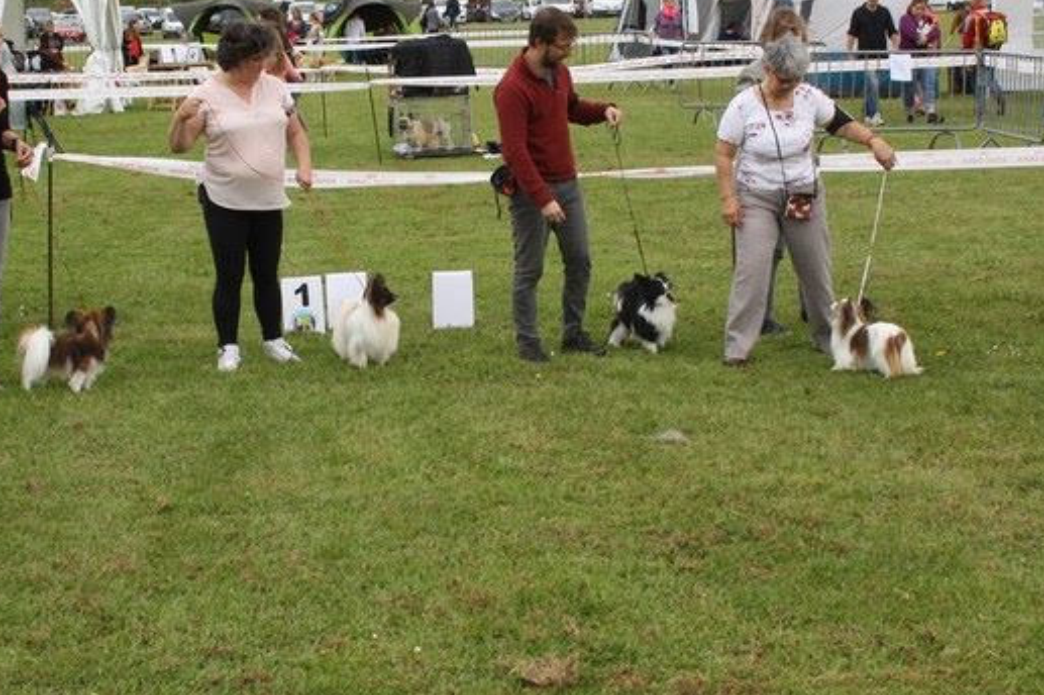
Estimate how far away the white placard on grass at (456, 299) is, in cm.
777.7
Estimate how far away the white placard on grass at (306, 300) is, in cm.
772.3
